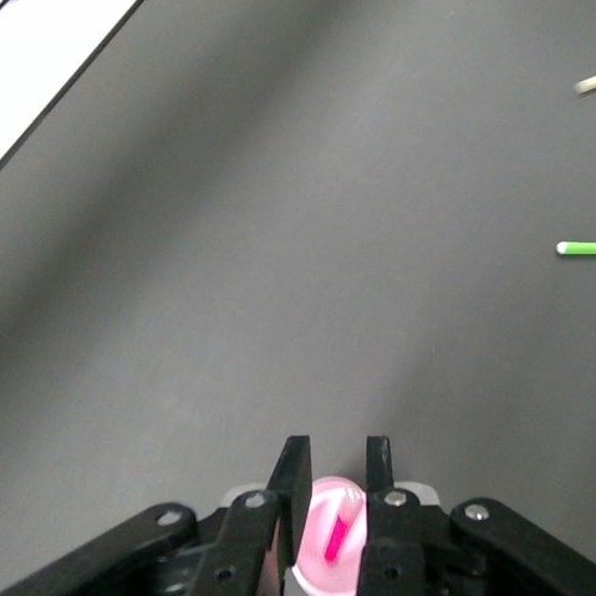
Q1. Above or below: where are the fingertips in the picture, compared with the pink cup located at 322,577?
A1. above

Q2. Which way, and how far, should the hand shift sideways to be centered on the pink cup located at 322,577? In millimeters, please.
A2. left 33 millimeters

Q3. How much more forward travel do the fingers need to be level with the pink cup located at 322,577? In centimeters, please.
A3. 25.2 centimeters

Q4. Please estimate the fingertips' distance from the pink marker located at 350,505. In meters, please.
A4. 0.320 meters

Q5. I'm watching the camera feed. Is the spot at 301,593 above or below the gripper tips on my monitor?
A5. below

